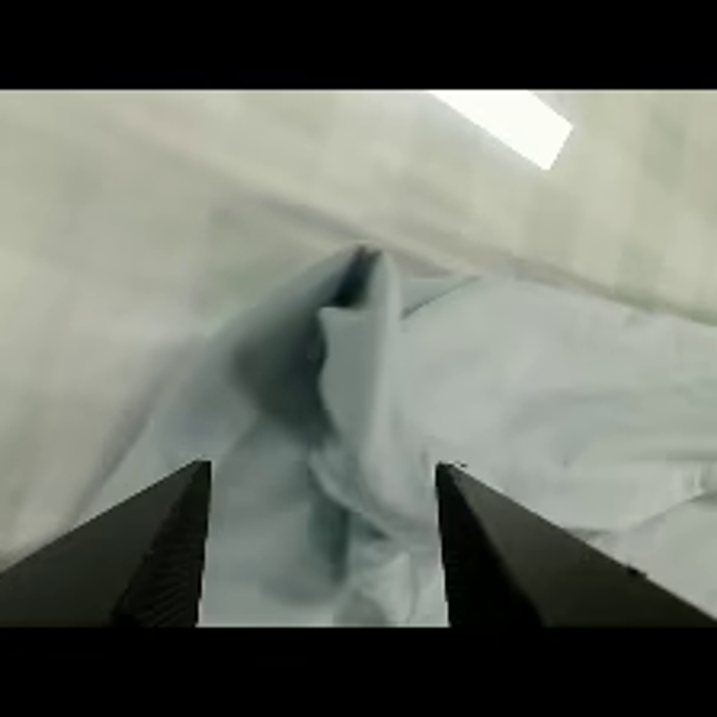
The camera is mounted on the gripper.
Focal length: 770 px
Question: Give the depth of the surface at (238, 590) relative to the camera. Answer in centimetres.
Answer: 27.5

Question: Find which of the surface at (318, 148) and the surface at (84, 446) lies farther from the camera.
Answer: surface at (318, 148)

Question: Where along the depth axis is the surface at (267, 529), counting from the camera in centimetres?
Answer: 28.1

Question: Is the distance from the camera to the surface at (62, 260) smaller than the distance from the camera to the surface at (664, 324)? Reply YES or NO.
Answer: YES

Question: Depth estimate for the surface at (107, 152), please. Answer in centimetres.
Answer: 24.6

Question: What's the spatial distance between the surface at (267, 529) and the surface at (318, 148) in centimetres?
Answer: 14.5

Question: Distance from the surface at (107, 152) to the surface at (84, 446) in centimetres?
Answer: 9.5

